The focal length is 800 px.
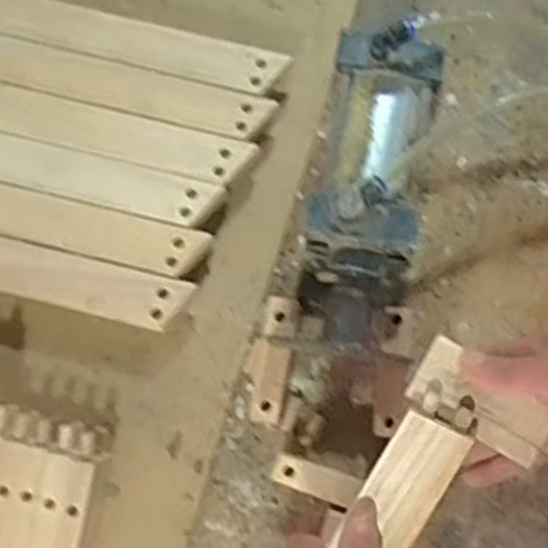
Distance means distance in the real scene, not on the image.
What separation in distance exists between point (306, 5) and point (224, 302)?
0.30 meters

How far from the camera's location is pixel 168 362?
0.72 metres

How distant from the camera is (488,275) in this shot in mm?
718

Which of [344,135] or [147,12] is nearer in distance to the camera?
[344,135]

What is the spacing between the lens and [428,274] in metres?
0.72

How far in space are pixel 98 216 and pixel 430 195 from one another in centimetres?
29.8

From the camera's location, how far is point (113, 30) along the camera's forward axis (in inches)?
28.97

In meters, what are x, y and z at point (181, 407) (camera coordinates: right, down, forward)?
(-0.079, 0.115, 0.713)

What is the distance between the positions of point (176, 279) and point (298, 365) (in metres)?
0.13

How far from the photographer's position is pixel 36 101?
0.73 metres

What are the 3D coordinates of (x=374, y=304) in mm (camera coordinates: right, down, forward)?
(91, 28, 715)

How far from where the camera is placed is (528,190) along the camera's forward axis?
723mm

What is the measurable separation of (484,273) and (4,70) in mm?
472

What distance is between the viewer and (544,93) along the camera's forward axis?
0.73 m

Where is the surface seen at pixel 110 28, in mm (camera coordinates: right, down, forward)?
(-148, -225, 737)

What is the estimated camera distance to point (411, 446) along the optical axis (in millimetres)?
489

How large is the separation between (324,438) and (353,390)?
1.93 inches

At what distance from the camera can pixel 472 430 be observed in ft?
1.61

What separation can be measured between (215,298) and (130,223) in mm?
99

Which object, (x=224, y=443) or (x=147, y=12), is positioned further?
(x=147, y=12)
